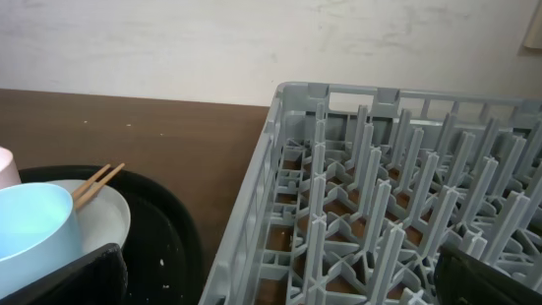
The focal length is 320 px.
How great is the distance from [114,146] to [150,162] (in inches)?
3.20

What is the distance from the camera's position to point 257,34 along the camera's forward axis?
1.863ft

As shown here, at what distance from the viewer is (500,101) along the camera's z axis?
41.4cm

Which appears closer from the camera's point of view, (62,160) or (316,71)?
(62,160)

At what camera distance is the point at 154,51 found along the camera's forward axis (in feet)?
1.998

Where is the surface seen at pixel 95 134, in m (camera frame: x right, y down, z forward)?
(-0.287, -0.030, 0.525)

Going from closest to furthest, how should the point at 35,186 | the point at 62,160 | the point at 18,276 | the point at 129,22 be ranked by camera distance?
the point at 18,276 → the point at 35,186 → the point at 62,160 → the point at 129,22

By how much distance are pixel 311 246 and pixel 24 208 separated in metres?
0.225

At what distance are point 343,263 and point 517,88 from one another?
0.512 metres

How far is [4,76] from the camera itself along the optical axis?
0.679 metres

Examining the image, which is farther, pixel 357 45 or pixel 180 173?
pixel 357 45

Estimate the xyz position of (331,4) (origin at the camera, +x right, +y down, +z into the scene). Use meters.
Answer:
(0.102, -0.249, 0.527)

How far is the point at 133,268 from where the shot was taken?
29.5 centimetres

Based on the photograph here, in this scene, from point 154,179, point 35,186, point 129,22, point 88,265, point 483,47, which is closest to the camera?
point 88,265

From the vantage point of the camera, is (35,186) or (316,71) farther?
(316,71)

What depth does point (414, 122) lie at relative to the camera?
0.450 m

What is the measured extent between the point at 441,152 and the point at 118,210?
394 mm

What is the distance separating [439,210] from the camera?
0.866 feet

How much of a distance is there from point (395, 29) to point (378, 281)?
44.3 cm

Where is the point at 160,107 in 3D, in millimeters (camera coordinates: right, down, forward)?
(-213, -87, 619)

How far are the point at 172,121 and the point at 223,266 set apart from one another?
1.425ft

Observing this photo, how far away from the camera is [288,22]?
550mm

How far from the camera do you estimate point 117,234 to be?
0.323m
